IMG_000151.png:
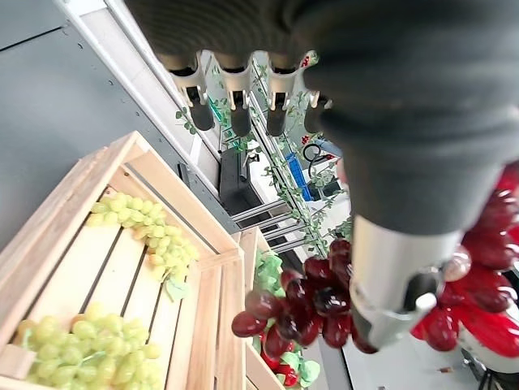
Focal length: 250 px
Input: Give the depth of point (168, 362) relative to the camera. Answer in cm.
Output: The camera is 41.4 cm from point (168, 362).
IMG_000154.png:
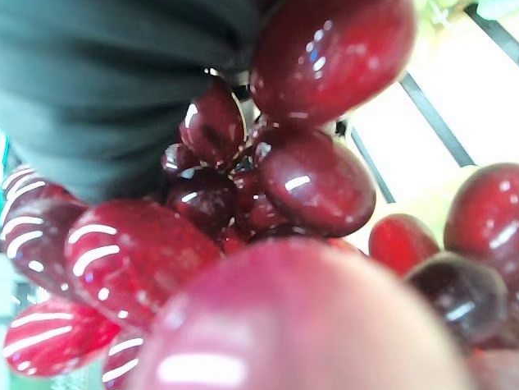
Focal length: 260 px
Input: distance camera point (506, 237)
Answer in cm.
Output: 6.9 cm, roughly.
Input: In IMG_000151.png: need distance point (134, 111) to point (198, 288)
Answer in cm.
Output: 48.0 cm or so.
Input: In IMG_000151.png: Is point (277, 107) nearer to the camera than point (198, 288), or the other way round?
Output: Point (277, 107) sits closer.
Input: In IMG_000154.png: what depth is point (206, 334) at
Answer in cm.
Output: The depth is 5.3 cm.
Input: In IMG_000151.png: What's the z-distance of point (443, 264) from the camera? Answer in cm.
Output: Roughly 6.7 cm from the viewpoint.
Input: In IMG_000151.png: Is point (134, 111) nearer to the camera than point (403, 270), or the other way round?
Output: It's point (403, 270).
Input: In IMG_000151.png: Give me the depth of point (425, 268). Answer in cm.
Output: The depth is 6.7 cm.
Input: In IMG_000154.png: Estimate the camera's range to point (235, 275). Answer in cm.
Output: It's roughly 6.1 cm from the lens.
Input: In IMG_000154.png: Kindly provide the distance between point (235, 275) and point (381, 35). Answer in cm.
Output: Looks like 6.2 cm.
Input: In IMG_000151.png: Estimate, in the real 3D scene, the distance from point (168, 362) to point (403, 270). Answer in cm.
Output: The distance is about 45.9 cm.
